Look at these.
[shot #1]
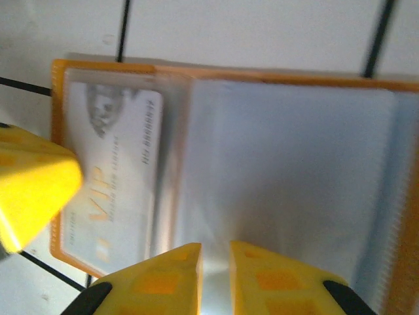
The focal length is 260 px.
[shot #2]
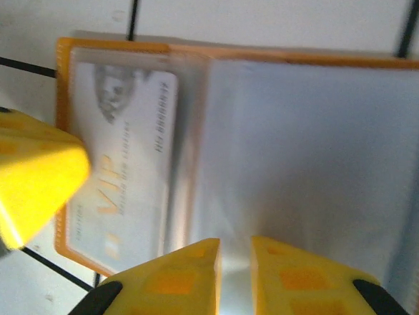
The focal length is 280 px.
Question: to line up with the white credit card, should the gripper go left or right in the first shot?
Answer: Left.

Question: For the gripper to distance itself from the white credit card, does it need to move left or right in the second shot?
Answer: Right.

